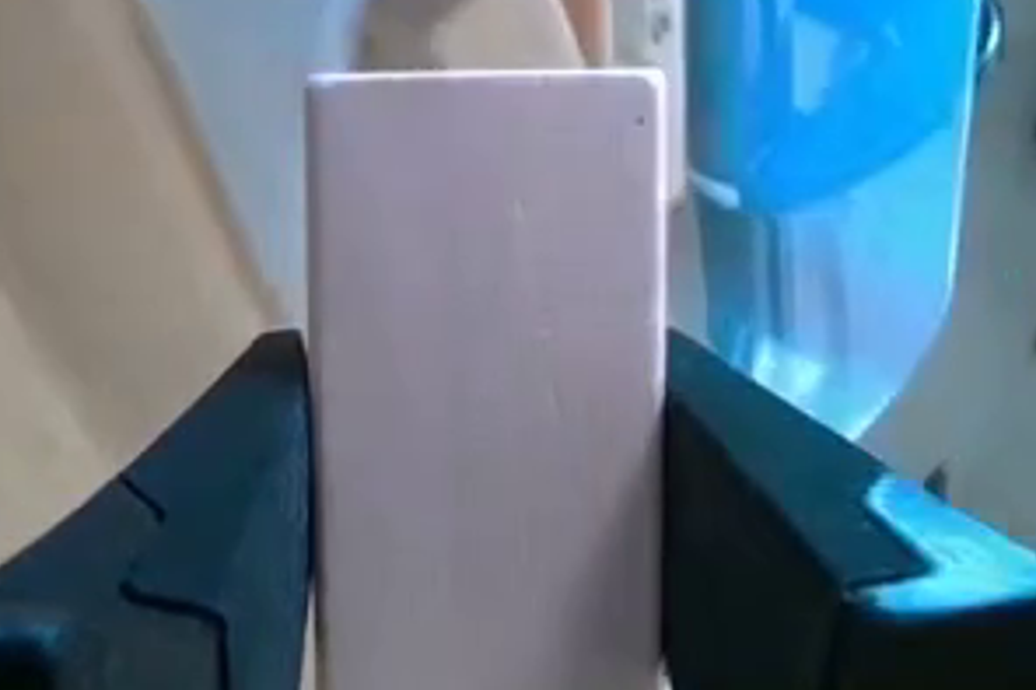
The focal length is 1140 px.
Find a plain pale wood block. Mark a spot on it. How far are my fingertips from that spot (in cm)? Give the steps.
Where the fingertips would meet: pixel (466, 384), depth ~ 10.9 cm
Plain pale wood block: pixel (481, 169), depth ~ 9.0 cm
Ahead = object depth - fingertip depth = 9.0 - 10.9 = -1.9 cm
Right of the fingertips ~ -0.1 cm
Down from the fingertips ~ -2.0 cm
Straight-line distance = sqrt(ahead**2 + right**2 + down**2) = sqrt((-1.9)**2 + (-0.1)**2 + (-2.0)**2) = 2.8 cm
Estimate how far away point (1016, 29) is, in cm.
255.6
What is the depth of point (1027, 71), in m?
2.684
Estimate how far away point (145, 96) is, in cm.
21.9
